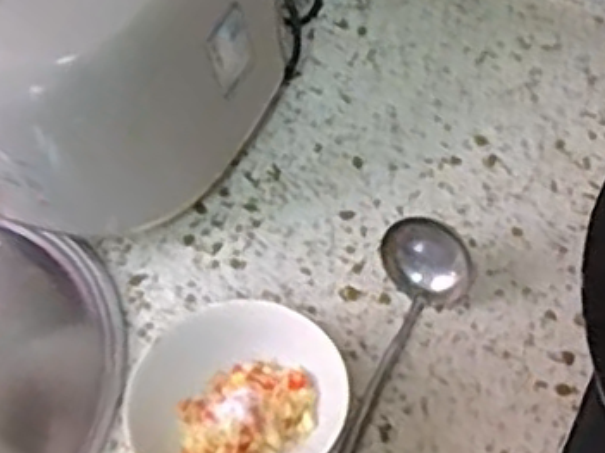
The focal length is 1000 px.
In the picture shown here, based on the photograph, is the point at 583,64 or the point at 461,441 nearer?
the point at 461,441

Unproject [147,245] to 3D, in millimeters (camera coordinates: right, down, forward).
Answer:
(-114, 13, 765)

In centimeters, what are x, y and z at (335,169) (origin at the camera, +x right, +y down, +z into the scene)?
(2.6, -4.5, 79.1)

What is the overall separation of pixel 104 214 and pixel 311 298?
16.2 cm

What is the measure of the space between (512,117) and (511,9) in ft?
0.369

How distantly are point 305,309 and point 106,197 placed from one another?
0.164m

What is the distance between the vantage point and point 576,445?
2.051 ft

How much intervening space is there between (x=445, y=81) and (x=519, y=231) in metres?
0.160

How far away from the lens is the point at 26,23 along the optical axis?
64.6cm

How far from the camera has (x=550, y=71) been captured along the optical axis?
0.808 m

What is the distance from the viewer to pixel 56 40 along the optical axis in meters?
0.637

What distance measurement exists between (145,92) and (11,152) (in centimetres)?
9.9

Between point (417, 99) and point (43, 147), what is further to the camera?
point (417, 99)

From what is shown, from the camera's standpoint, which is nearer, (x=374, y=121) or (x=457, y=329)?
(x=457, y=329)

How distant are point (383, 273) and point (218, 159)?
5.93 inches

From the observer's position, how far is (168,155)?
729 millimetres

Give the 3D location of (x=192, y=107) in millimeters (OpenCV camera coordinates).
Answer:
(-77, -84, 711)

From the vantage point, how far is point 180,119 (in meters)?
0.715

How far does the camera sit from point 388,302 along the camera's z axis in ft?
2.355

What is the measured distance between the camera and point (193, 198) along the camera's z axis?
764 millimetres

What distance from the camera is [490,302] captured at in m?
0.705
